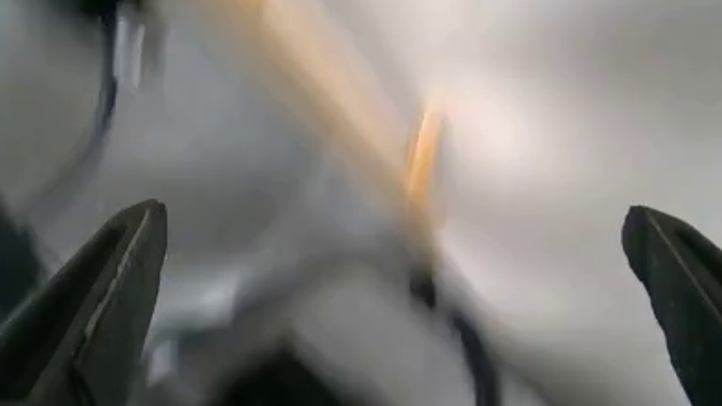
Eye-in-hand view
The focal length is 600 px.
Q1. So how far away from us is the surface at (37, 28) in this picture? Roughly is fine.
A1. about 606 millimetres

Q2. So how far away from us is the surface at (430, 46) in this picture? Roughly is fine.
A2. about 479 millimetres

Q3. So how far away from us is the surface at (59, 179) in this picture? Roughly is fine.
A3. about 673 millimetres

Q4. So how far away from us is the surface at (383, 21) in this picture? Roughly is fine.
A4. about 456 millimetres

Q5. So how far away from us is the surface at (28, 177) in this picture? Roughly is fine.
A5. about 655 millimetres

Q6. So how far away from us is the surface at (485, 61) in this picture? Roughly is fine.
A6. about 458 millimetres

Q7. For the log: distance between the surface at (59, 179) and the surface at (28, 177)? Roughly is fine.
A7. about 31 millimetres

